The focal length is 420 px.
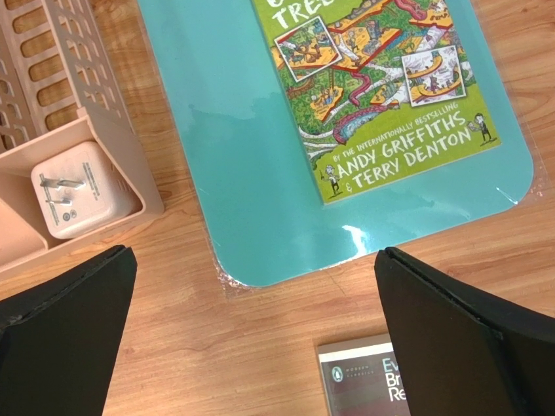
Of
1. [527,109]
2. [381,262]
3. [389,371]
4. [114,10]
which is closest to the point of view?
[381,262]

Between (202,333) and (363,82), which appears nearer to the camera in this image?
(363,82)

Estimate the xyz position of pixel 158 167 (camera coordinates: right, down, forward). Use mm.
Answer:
(-98, -33, 342)

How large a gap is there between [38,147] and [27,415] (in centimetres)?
23.0

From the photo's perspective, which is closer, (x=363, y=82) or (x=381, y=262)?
(x=381, y=262)

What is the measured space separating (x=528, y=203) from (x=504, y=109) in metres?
0.072

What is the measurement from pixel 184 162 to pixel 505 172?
247mm

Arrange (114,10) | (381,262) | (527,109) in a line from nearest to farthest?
(381,262)
(527,109)
(114,10)

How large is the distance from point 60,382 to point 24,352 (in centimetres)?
1.9

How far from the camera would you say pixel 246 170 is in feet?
1.105

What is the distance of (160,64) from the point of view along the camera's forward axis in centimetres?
34.3

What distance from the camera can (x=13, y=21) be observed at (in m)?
0.352

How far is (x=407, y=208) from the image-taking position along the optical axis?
328 millimetres

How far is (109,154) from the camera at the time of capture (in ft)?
0.872

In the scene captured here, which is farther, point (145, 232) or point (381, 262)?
point (145, 232)

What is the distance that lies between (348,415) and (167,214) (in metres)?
0.203

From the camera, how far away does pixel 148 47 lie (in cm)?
34.6

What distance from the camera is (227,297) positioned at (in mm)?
334

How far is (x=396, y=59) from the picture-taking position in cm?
30.8

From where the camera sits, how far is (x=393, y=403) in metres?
0.300

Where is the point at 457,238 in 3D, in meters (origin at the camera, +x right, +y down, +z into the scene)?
(0.135, 0.023, 0.326)

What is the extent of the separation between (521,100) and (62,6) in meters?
0.345

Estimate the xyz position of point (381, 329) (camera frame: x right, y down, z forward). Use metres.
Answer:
(0.078, 0.092, 0.326)
